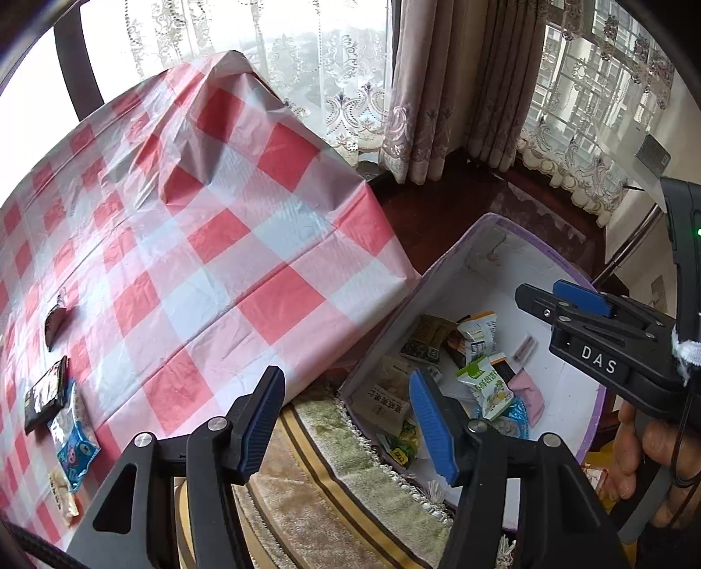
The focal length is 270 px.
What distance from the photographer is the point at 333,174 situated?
9.22 inches

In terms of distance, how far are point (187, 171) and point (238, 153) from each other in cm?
7.7

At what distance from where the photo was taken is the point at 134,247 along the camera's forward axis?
246mm

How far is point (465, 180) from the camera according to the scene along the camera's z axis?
1.35 meters

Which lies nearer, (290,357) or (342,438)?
(342,438)

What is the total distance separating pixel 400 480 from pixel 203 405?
14.3 centimetres

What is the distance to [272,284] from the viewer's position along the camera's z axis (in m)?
0.22

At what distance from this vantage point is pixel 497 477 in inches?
1.97

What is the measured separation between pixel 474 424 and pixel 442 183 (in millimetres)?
1509

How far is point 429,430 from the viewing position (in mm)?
84

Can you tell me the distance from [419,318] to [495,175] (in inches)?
64.45

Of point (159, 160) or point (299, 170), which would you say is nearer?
point (299, 170)

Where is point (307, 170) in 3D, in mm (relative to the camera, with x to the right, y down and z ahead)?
(-36, -126, 235)

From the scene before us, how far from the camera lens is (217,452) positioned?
0.06 m

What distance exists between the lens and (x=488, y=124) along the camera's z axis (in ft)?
3.50

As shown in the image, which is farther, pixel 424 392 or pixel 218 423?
pixel 424 392

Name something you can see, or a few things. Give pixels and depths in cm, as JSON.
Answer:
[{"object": "small brown bar", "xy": [524, 350], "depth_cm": 32.6}, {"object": "fringed rug", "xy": [329, 482], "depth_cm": 12.4}, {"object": "box", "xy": [517, 258], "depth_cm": 32.3}, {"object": "red checked cloth", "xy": [197, 263], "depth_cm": 22.9}]

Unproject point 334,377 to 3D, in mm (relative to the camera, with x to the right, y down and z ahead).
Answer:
(-9, 61, 217)
